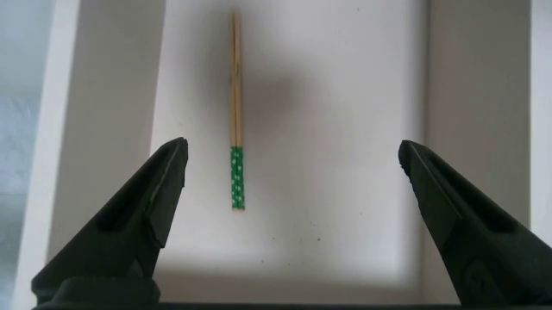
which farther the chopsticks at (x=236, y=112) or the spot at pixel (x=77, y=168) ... the chopsticks at (x=236, y=112)
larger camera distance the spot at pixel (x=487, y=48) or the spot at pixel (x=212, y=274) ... the spot at pixel (x=212, y=274)
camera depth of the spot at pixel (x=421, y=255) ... 31.8 cm
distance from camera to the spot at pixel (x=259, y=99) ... 35.1 cm
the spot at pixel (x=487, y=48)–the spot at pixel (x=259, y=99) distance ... 23.1 cm
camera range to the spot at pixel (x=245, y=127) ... 34.7 cm
